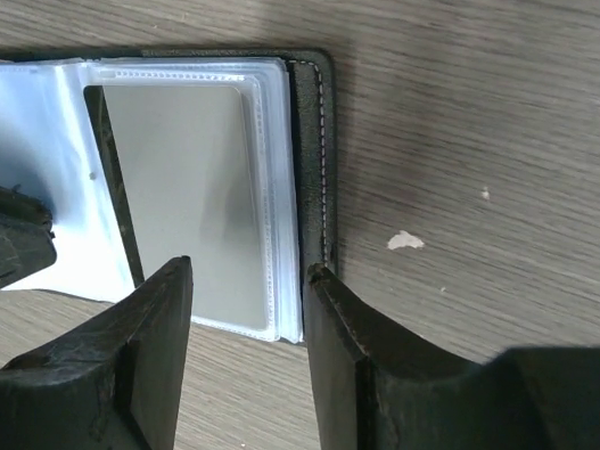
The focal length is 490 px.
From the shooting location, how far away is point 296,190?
14.4 centimetres

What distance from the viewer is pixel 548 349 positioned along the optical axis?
0.037 m

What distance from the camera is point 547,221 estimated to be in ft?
0.446

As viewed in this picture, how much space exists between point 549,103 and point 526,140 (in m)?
0.010

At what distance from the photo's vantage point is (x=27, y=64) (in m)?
0.148

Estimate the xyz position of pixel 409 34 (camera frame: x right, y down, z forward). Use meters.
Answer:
(0.026, -0.047, 0.122)

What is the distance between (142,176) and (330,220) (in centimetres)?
6.1

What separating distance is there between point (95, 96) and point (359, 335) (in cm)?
10.9

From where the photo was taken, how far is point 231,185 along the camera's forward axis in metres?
0.146

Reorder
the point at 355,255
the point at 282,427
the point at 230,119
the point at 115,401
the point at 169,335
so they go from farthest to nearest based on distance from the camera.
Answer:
the point at 282,427 > the point at 355,255 > the point at 230,119 > the point at 169,335 > the point at 115,401

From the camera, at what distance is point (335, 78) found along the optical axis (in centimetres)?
13.2

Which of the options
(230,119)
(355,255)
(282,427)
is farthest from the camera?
(282,427)

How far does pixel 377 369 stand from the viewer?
0.227ft

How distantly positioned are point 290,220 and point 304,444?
4.65 inches

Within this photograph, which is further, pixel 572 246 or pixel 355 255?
pixel 355 255

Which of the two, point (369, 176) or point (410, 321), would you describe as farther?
point (410, 321)

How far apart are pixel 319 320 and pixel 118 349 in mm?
47

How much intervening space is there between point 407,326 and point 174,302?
0.085 meters

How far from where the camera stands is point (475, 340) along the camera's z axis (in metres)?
0.162

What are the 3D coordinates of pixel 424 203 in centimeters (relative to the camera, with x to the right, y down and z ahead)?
(3.5, -0.6, 14.3)

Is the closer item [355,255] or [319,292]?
[319,292]

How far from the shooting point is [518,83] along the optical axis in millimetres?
121

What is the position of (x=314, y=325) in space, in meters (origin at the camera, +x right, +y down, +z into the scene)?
(0.003, 0.024, 0.121)
